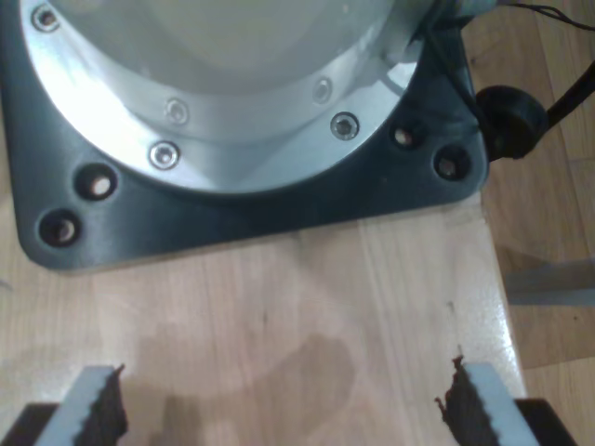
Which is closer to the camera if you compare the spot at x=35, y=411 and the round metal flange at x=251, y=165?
spot at x=35, y=411
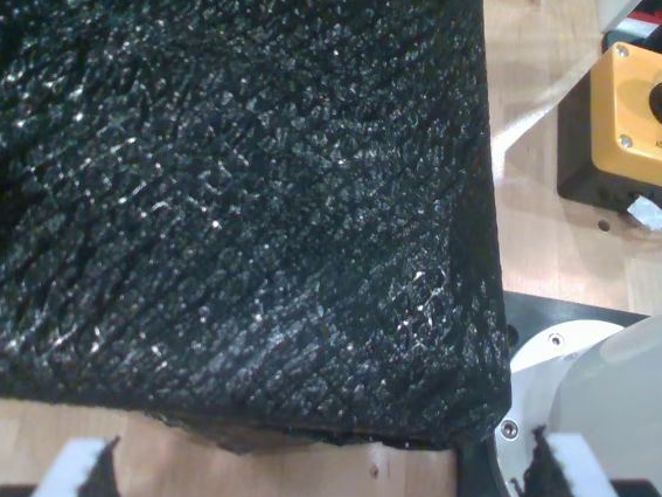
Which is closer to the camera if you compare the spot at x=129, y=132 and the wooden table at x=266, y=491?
spot at x=129, y=132
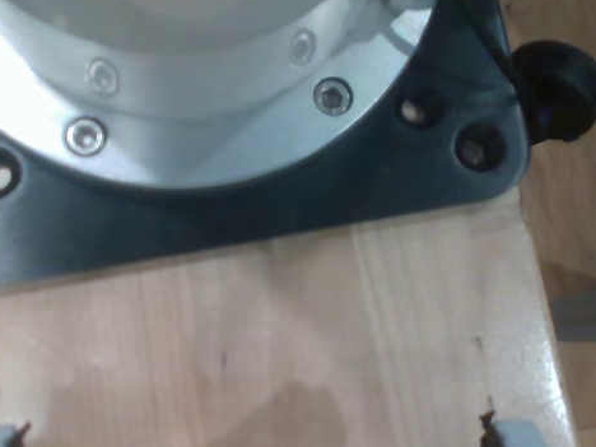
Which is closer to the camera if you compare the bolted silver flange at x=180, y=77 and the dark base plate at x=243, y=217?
bolted silver flange
